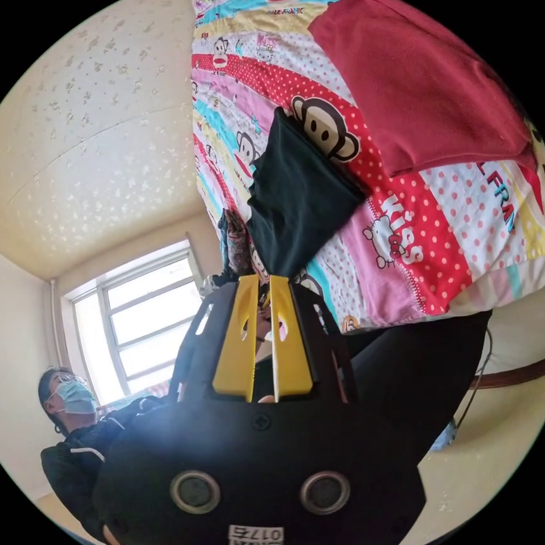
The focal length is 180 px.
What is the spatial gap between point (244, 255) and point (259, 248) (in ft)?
0.817

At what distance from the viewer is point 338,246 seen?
0.376 m

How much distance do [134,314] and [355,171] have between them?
233.8 cm

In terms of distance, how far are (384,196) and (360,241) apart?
0.098 meters

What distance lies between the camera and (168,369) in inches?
59.57

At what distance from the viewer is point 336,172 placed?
0.283 metres

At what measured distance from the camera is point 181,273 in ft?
6.603

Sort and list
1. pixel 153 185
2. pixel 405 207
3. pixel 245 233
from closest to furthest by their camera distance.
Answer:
pixel 405 207, pixel 245 233, pixel 153 185

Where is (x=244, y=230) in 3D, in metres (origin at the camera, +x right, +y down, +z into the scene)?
(-0.134, -0.200, 0.835)

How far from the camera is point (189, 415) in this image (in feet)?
0.132

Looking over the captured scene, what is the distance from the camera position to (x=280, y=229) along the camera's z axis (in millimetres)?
512

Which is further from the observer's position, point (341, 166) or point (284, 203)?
point (284, 203)

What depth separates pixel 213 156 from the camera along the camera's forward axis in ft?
3.039

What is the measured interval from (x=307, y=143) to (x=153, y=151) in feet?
4.824

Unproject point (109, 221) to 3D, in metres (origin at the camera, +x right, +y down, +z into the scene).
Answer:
(-1.673, -0.572, 1.327)

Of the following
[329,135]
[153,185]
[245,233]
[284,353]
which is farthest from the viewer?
[153,185]

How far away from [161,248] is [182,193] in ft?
2.204

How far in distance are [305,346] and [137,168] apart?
1.797 m

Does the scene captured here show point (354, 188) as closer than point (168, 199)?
Yes

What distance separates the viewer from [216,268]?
6.031ft

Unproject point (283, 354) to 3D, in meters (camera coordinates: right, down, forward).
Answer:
(0.005, 0.034, 0.069)

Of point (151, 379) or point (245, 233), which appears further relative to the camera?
point (151, 379)

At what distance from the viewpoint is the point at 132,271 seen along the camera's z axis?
1.791 meters
